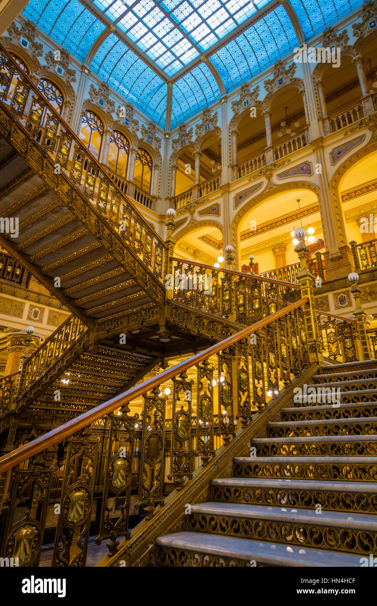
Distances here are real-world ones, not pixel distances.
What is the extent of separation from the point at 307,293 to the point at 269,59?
11363mm

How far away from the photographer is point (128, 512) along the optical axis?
207 centimetres

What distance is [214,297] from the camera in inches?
257

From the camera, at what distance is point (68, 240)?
498 centimetres

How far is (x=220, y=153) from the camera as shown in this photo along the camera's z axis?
15141 mm

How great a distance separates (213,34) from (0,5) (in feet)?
38.7

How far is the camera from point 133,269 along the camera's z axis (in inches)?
203

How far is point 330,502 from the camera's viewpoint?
2092 mm

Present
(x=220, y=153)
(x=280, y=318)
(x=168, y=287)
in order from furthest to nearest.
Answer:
1. (x=220, y=153)
2. (x=168, y=287)
3. (x=280, y=318)

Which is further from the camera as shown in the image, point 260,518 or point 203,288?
point 203,288

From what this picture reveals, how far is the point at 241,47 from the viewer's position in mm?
12773

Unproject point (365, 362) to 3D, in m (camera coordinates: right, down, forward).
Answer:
(2.03, 0.68, 3.99)

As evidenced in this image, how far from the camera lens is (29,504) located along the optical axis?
1614 mm

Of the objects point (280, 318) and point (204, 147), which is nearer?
point (280, 318)

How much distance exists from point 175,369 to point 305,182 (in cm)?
952

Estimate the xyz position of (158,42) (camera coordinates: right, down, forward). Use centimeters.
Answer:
(-111, -970, 1302)

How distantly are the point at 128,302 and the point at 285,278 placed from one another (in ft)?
20.3

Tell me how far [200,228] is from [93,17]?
26.6 ft

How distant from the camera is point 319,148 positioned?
33.9 ft

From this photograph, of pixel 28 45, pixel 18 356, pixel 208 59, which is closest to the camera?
pixel 18 356

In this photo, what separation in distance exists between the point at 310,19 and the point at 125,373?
12708 mm

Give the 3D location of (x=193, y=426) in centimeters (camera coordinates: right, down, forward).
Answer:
(14, 325, 921)

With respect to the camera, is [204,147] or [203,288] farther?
[204,147]
